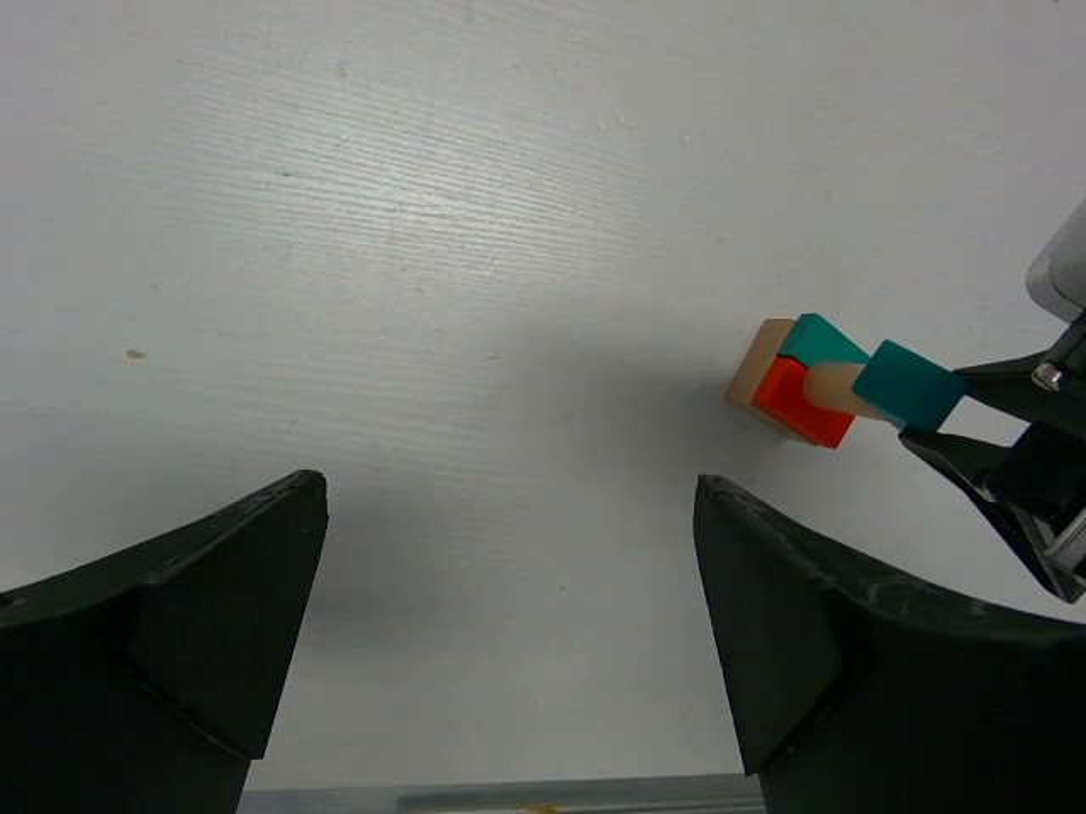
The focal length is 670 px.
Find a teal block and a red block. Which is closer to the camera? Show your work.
Teal block: at (906, 385), depth ≈ 26.5 cm
Red block: at (778, 397), depth ≈ 33.0 cm
Comparison: 26.5 < 33.0
Closer to the camera: teal block
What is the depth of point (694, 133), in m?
0.336
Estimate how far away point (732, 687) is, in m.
0.120
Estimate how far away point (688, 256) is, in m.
0.345
